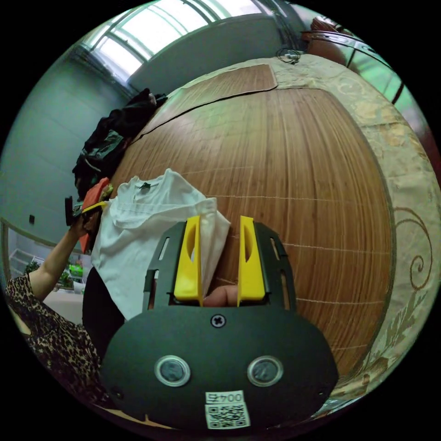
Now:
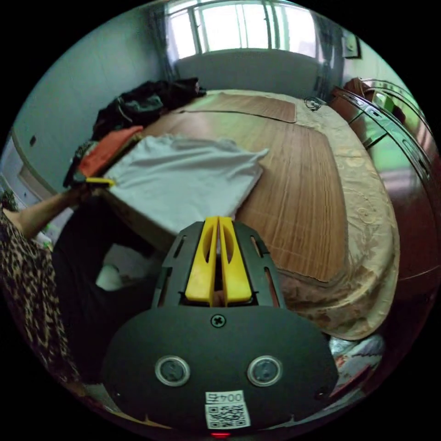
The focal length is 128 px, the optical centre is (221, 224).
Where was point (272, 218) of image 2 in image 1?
hidden
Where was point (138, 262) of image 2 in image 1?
hidden
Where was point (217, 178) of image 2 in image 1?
hidden
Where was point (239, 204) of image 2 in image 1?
hidden
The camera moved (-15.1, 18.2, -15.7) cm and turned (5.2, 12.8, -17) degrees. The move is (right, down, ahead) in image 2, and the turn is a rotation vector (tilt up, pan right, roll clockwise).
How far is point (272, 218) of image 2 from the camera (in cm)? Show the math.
Match in image 1: hidden, so can't triangulate
Depth ≈ 27.7 cm
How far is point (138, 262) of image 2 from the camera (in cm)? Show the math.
Match in image 1: hidden, so can't triangulate
Depth ≈ 76.7 cm
